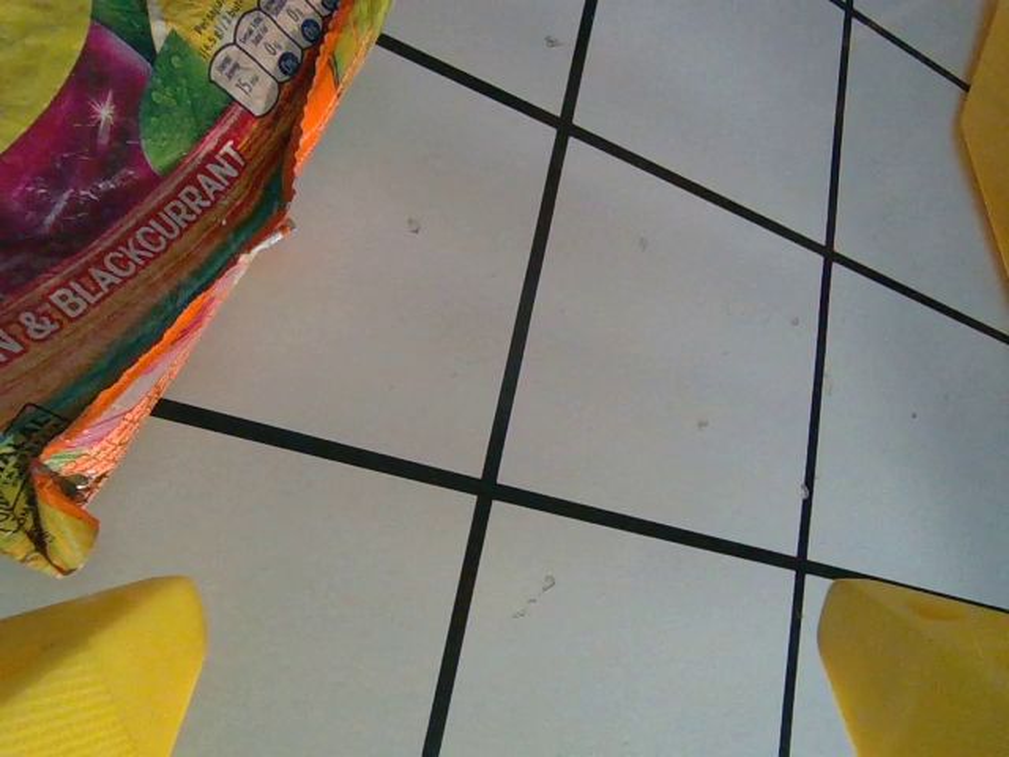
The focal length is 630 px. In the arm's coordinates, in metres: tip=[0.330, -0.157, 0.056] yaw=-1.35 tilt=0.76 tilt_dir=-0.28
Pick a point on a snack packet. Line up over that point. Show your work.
Snack packet: pixel (163, 122)
Spot straight below the gripper: (419, 575)
Error right in the image ~ -0.056 m
Error up in the image ~ 0.080 m
Image right, in the arm's axes = (cos(yaw), sin(yaw)) = (cos(-1.35), sin(-1.35)) = (0.219, -0.976)
Image up, in the arm's axes = (-sin(yaw), cos(yaw)) = (0.976, 0.219)
Move = error right * image right + error up * image up = -0.056 * (0.219, -0.976) + 0.080 * (0.976, 0.219) = (0.066, 0.072) m
Goal = tip + move = (0.330, -0.157) + (0.066, 0.072) = (0.396, -0.085) m
Distance to move = sqrt(0.066**2 + 0.072**2) = 0.098 m
Lined up already (within 0.02 m)? 0.098 >= 0.02, so no
